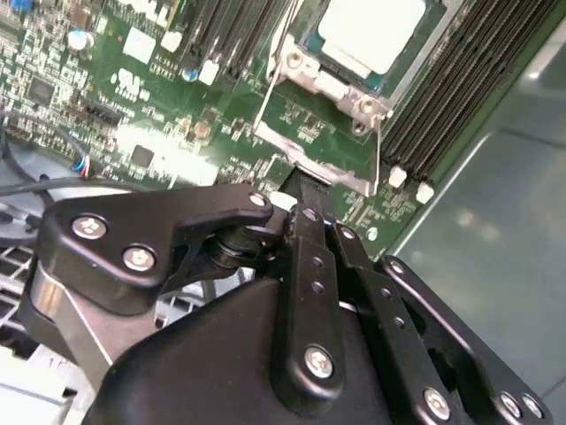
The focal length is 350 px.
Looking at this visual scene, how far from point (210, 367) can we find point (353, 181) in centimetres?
16.4

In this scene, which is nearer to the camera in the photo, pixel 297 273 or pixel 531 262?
pixel 297 273

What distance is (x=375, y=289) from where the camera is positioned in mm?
98

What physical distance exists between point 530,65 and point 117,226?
0.741 feet

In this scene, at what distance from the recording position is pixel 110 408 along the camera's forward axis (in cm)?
5.0

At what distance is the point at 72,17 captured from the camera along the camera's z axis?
17.0cm

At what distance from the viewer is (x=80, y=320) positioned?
6.7 centimetres

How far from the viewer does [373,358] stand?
81mm

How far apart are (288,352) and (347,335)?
26mm

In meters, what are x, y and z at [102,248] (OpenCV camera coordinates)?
(-0.036, 0.008, 0.069)

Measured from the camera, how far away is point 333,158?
20.7 cm

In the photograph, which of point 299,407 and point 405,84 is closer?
point 299,407

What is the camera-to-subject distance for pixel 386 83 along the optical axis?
19.0 cm

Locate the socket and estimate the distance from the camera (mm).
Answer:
(368,104), 191 mm

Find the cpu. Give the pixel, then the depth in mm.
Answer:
(376, 31), 174 mm

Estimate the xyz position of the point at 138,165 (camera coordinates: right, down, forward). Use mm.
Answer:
(-82, -26, 201)

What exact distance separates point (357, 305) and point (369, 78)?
133 mm

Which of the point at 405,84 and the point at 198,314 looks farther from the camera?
the point at 405,84

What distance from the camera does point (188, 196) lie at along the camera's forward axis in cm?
10.1
